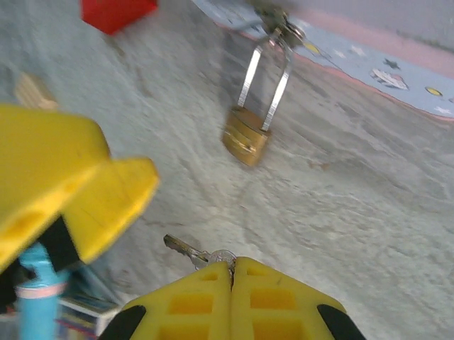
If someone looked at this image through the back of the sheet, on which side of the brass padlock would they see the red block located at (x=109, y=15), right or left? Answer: right
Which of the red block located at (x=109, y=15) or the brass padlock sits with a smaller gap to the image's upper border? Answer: the red block
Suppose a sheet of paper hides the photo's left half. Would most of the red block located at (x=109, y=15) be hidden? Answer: yes
